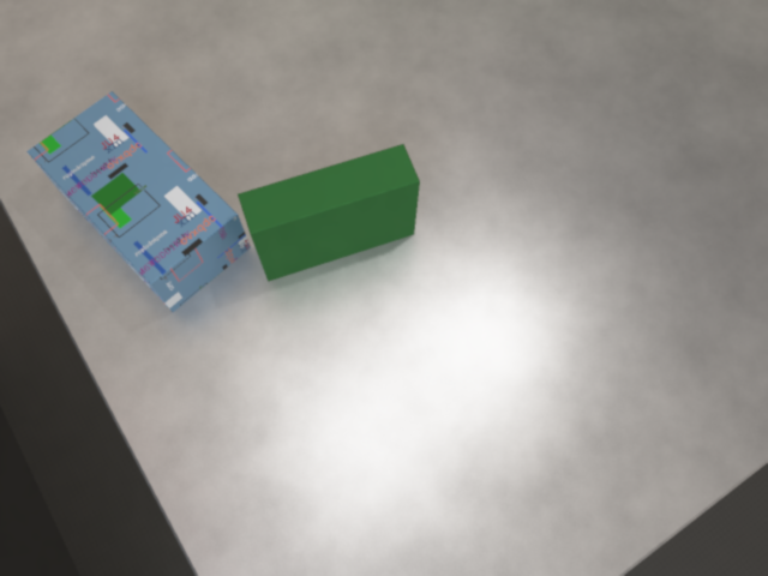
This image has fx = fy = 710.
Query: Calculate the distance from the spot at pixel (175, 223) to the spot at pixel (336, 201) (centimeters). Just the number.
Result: 11.7
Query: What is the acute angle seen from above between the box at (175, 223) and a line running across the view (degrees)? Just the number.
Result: 45
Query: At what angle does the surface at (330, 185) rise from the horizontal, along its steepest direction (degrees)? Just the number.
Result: 0
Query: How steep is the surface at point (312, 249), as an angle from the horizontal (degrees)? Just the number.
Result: 90
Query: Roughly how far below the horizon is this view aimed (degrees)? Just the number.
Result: 68
